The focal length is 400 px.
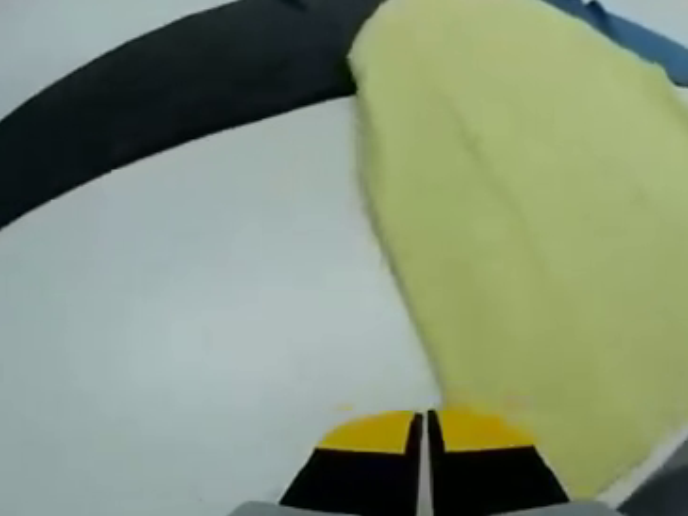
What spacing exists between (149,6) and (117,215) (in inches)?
8.29

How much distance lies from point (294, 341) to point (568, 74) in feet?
0.940

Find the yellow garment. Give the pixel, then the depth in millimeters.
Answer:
[562, 211], 197 millimeters

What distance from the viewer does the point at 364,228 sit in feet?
0.600

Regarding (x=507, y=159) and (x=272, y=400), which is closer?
(x=272, y=400)

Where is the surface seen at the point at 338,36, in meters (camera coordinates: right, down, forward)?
(-0.009, -0.152, 0.247)

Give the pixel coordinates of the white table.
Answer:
[95, 400]

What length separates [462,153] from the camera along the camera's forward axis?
208mm

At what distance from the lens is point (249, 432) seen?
0.461ft

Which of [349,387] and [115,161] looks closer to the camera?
[349,387]

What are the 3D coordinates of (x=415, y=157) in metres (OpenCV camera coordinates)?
(0.037, -0.053, 0.203)

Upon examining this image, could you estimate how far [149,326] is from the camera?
0.155m

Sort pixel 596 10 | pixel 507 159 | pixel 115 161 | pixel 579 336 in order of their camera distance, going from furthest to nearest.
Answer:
pixel 596 10 → pixel 507 159 → pixel 115 161 → pixel 579 336

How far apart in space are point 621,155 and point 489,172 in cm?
11.8

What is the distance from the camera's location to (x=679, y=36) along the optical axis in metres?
0.387

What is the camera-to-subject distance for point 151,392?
0.143 m

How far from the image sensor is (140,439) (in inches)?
5.27

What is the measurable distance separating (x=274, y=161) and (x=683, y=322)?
250mm

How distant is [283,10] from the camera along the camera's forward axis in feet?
0.851
